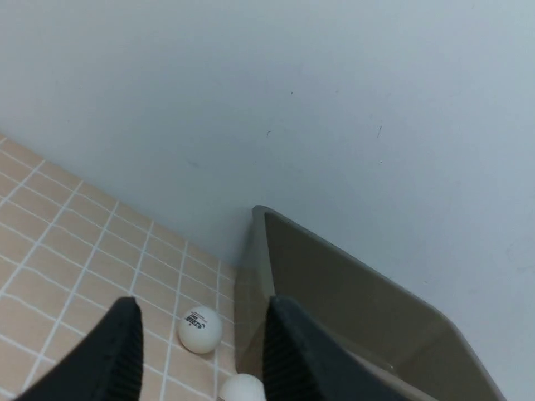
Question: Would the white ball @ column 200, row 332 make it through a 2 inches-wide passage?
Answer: yes

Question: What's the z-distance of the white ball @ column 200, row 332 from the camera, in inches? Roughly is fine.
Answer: 17 inches

